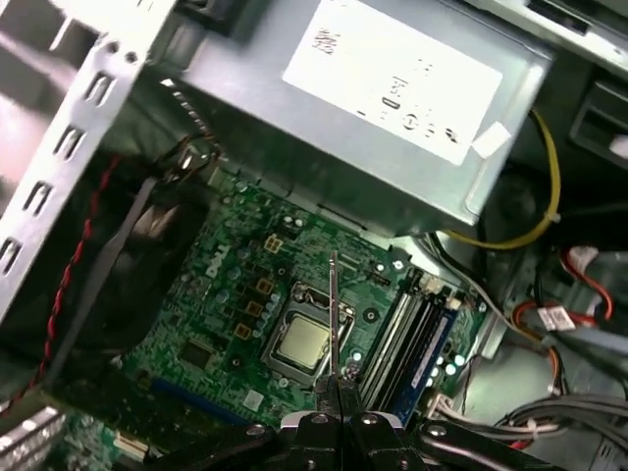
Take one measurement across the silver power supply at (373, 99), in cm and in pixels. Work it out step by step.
Actual span ≈ 14.0 cm
Edge pixels: (172, 20), (507, 153)
Span in pixels = sqrt((507 - 172)^2 + (153 - 20)^2) = 360 px
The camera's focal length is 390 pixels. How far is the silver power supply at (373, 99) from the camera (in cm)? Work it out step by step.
Depth = focal length * actual span / span in pixels = 390 * 14.0 / 360 = 15.2 cm
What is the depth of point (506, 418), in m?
0.254
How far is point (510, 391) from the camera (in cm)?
31.0
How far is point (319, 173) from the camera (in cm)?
19.4
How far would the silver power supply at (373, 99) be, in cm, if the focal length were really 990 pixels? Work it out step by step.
Depth = focal length * actual span / span in pixels = 990 * 14.0 / 360 = 38.5 cm
